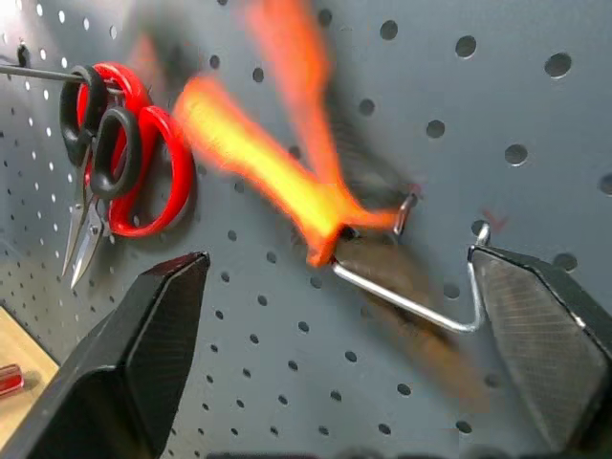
the spot at pixel (332, 223) depth estimate (mm) ... 135
the spot at pixel (451, 410) depth estimate (mm) ... 142
the spot at pixel (479, 304) depth estimate (mm) ... 126
the spot at pixel (421, 348) depth estimate (mm) ... 141
